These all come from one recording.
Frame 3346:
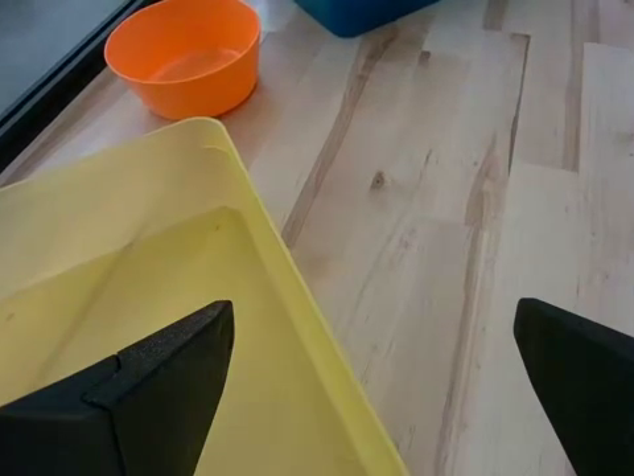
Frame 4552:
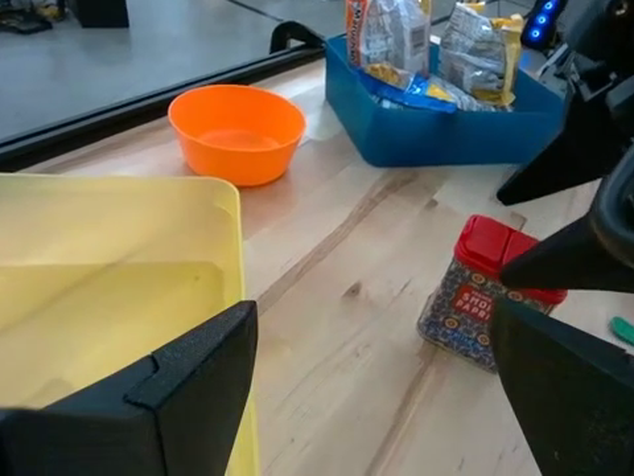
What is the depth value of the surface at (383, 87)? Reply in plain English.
From the lens, the surface at (383, 87) is about 440 mm away.
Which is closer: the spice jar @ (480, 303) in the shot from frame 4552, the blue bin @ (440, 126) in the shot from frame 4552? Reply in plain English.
Checking the spice jar @ (480, 303) in the shot from frame 4552 against the blue bin @ (440, 126) in the shot from frame 4552, the one with less depth is the spice jar.
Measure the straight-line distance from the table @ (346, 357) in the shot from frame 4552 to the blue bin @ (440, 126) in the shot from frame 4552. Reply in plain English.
The blue bin @ (440, 126) in the shot from frame 4552 lies at a distance from the table @ (346, 357) in the shot from frame 4552 of about 258 mm.
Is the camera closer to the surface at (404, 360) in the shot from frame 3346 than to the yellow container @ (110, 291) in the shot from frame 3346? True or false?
true
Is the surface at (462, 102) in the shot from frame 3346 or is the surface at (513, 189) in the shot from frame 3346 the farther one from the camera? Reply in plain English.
Checking the surface at (462, 102) in the shot from frame 3346 against the surface at (513, 189) in the shot from frame 3346, the farther from the camera turns out to be the surface at (462, 102) in the shot from frame 3346.
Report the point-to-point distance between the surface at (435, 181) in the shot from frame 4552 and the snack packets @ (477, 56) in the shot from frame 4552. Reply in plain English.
The 3D distance between the surface at (435, 181) in the shot from frame 4552 and the snack packets @ (477, 56) in the shot from frame 4552 comes to 171 mm.
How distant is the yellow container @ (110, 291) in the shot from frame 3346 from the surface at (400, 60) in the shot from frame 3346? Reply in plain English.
distance from the surface at (400, 60) in the shot from frame 3346 to the yellow container @ (110, 291) in the shot from frame 3346 is roughly 287 mm
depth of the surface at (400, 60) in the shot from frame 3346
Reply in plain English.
Measured from the camera, the surface at (400, 60) in the shot from frame 3346 is 363 mm away.
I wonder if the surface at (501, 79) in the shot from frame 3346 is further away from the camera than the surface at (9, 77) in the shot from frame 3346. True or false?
false
